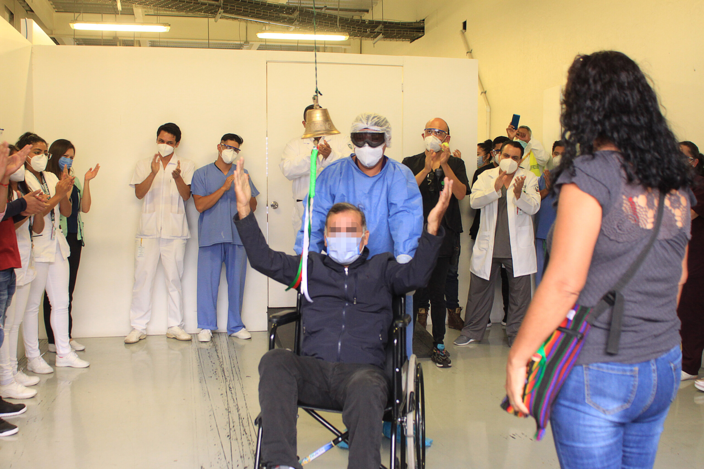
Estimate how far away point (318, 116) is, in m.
2.63
